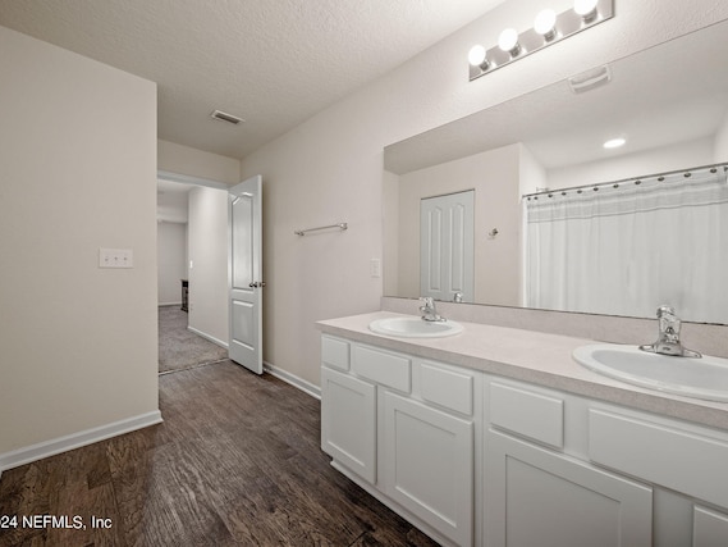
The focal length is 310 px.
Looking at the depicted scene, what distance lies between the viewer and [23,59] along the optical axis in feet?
5.97

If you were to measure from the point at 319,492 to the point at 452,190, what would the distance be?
5.40ft

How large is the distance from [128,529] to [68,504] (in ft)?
1.34

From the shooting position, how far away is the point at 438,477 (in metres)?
1.13

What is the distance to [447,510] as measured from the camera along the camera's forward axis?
1.10 metres

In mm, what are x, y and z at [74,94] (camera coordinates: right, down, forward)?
(-1742, -1086, 1977)

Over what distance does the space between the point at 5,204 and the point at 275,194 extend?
5.77ft

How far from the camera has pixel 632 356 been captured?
98 cm

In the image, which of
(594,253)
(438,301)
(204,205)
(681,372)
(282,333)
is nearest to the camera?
(681,372)

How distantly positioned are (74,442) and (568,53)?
3.32 metres

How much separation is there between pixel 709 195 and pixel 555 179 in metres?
0.48

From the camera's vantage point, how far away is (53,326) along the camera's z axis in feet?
6.27

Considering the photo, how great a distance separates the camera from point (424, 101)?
180 centimetres

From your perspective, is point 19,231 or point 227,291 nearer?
point 19,231

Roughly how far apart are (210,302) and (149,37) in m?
3.50

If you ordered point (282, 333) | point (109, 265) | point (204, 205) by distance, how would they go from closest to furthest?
point (109, 265) → point (282, 333) → point (204, 205)

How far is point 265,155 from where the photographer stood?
128 inches

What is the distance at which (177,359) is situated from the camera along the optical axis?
145 inches

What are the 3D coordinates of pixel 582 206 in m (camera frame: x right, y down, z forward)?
(0.90, -0.27, 1.22)

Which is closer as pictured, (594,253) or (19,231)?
(594,253)

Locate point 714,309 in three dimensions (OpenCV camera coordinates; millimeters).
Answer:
(1148, 117, 951)

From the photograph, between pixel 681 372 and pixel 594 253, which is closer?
pixel 681 372

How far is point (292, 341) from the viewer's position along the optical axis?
115 inches
